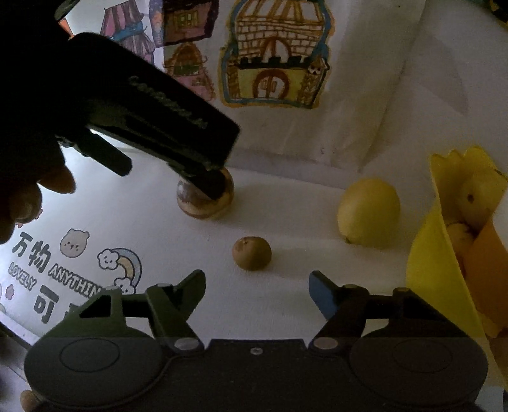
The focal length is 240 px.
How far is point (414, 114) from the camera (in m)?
0.155
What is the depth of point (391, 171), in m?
0.207
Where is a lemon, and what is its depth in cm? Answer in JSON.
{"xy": [368, 211], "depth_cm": 17.2}
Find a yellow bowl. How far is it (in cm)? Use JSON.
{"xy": [438, 273], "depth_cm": 10.3}
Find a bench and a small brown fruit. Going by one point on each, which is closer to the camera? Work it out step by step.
Bench: pixel (286, 222), depth ≈ 21.3 cm
Small brown fruit: pixel (251, 254), depth ≈ 17.1 cm
Depths: 17.1 < 21.3
Closer to the camera: small brown fruit
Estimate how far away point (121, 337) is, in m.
0.052
